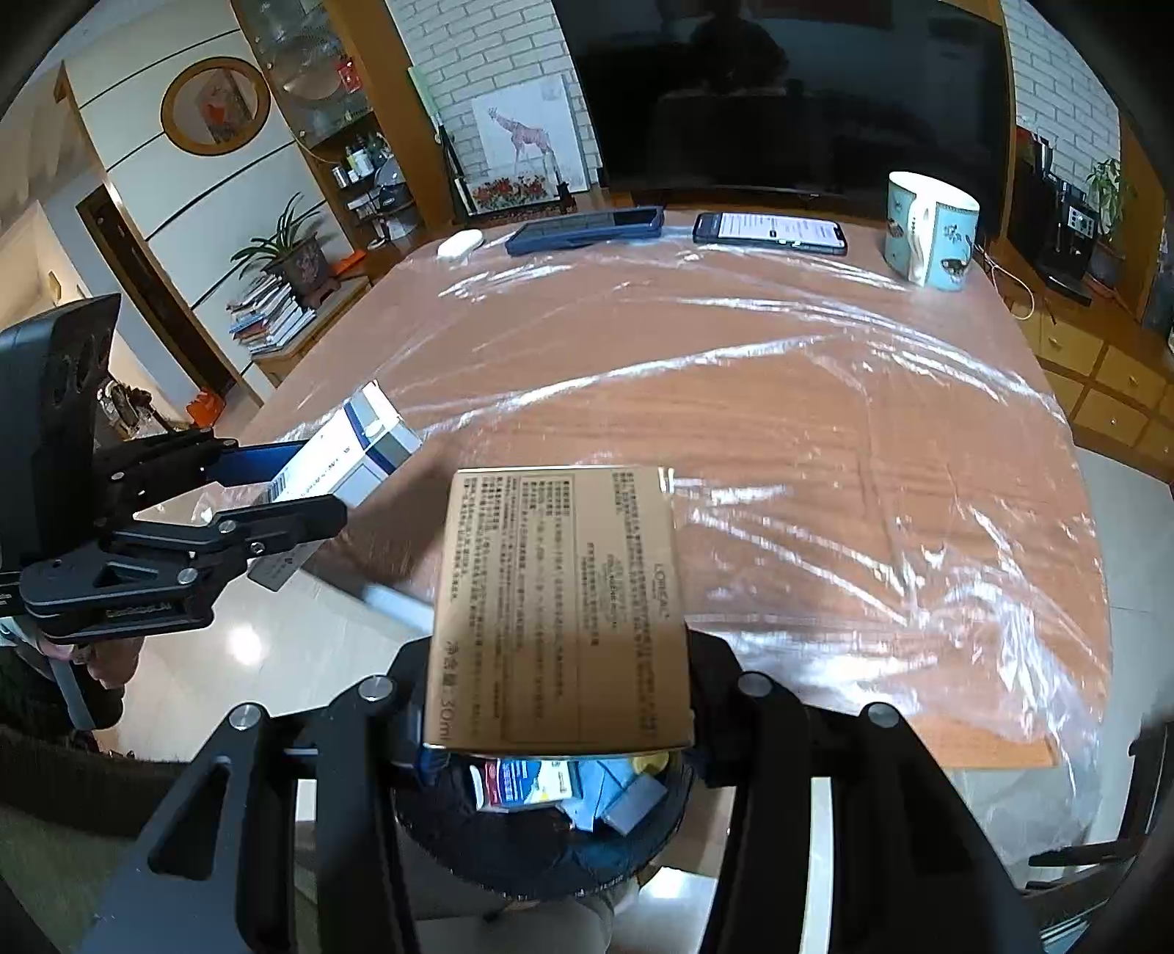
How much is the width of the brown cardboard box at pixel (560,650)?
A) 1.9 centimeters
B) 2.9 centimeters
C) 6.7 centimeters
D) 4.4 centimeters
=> D
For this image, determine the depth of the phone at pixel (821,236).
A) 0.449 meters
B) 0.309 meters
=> B
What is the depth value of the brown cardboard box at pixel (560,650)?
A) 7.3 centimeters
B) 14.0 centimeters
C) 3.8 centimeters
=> A
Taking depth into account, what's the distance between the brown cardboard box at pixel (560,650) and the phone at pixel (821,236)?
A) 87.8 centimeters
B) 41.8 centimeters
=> B
